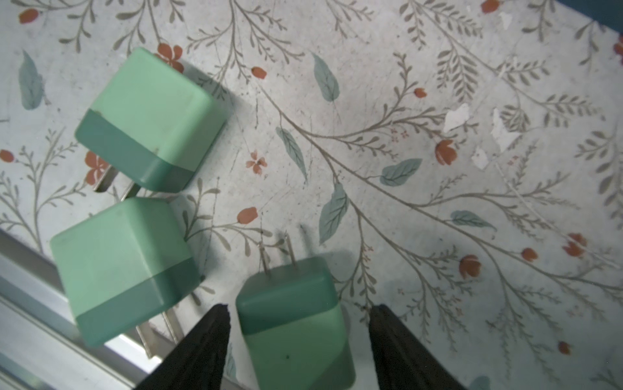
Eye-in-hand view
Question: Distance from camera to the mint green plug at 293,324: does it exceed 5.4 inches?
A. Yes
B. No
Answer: B. No

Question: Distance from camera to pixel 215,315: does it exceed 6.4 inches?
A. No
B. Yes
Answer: A. No

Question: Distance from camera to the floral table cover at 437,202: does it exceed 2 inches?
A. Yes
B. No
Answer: A. Yes

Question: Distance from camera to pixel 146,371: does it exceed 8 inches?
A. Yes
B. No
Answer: B. No

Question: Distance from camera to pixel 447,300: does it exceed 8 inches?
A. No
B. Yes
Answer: A. No

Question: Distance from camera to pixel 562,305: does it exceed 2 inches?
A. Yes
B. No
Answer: A. Yes

